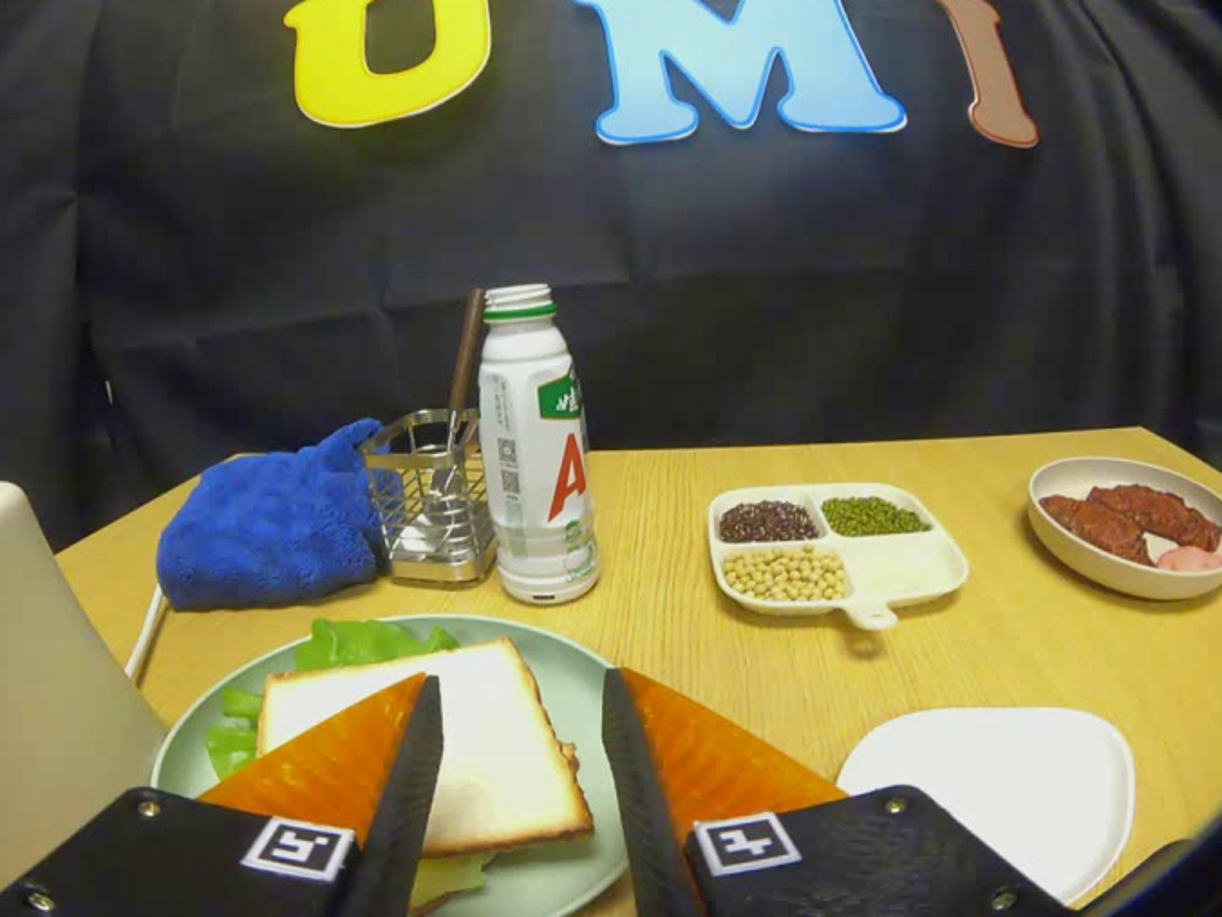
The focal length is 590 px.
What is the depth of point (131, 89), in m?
0.63
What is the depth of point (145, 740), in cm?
16.9
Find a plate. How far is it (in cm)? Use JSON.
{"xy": [550, 878], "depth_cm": 14.3}
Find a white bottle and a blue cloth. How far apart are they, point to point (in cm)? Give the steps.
White bottle: pixel (534, 407), depth ≈ 31.3 cm
Blue cloth: pixel (268, 543), depth ≈ 35.6 cm
Difference in the image plane ≈ 19.8 cm
Depth difference = 35.6 - 31.3 = 4.3 cm
Straight-line distance = √(difference in the image plane² + depth difference²) = √(19.8² + 4.3²) = 20.3 cm
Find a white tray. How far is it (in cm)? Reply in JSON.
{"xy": [902, 565], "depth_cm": 29.9}
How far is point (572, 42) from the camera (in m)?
0.53
